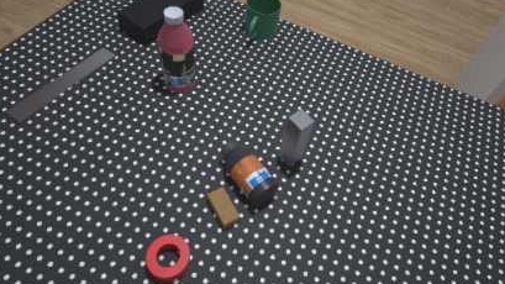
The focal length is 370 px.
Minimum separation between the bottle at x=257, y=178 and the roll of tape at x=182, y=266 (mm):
109
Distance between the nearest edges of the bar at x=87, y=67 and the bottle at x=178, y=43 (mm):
113
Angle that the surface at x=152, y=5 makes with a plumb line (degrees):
90
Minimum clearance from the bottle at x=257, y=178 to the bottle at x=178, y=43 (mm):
161
